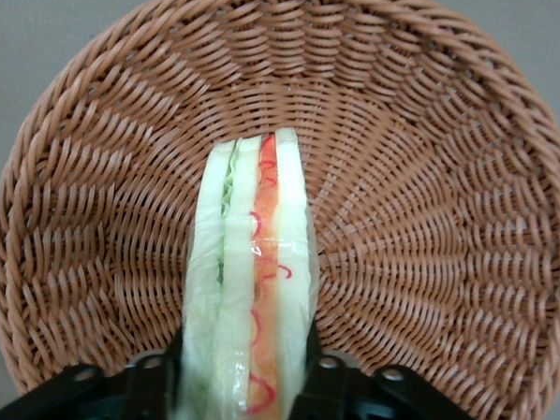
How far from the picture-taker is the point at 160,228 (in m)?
0.216

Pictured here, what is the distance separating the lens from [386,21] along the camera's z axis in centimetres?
17.5

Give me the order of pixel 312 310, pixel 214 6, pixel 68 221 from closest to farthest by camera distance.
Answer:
1. pixel 312 310
2. pixel 214 6
3. pixel 68 221

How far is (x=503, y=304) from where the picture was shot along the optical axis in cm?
20.2

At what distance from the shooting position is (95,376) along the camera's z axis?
108 mm

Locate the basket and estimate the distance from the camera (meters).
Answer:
(426, 223), 0.218 meters

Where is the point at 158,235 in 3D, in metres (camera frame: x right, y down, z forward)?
(-0.072, 0.015, 0.216)

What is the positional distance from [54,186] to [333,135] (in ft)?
0.500

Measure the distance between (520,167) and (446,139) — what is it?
4.1 cm

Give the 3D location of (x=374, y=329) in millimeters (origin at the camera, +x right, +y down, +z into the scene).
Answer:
(58, 73, 221)

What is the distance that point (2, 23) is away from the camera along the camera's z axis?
0.711 feet

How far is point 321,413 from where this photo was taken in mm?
86

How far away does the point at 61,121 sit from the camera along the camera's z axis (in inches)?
6.76

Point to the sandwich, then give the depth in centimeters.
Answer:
(254, 268), 13.7 centimeters

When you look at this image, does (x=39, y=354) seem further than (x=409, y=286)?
No

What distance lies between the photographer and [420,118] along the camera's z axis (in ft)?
0.686

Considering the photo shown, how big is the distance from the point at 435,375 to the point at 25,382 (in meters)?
0.226

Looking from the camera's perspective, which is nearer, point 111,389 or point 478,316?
point 111,389

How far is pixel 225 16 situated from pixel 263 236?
10.9 centimetres
